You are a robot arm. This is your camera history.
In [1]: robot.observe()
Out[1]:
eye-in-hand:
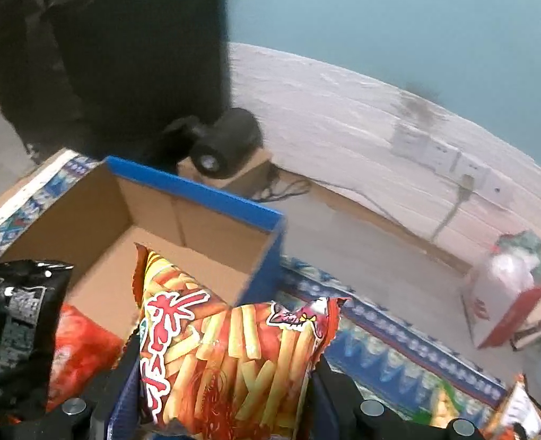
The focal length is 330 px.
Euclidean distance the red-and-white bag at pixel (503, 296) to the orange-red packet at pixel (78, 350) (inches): 29.5
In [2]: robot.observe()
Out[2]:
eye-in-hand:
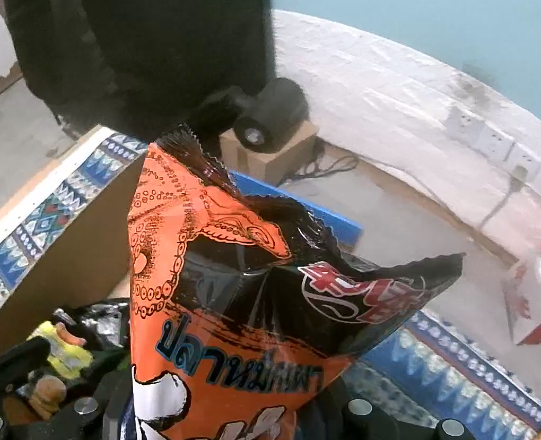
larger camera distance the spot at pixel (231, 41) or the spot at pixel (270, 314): spot at pixel (231, 41)
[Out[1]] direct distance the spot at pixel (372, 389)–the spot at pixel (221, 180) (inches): 27.3
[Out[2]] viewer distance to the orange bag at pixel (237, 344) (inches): 2.5
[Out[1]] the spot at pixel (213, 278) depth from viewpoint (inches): 14.1
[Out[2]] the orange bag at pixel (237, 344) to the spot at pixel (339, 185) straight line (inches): 34.7
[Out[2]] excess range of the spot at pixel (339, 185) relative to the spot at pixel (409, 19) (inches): 13.7
